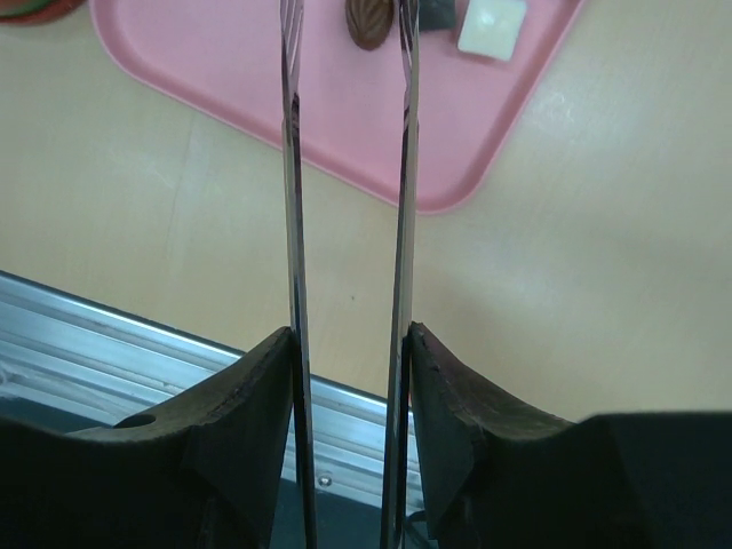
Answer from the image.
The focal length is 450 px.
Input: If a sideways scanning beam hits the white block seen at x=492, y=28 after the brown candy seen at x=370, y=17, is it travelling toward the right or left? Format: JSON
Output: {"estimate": "right"}
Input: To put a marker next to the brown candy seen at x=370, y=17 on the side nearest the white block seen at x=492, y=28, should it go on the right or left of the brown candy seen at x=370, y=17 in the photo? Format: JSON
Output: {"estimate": "right"}
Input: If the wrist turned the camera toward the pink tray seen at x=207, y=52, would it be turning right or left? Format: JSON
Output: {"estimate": "left"}
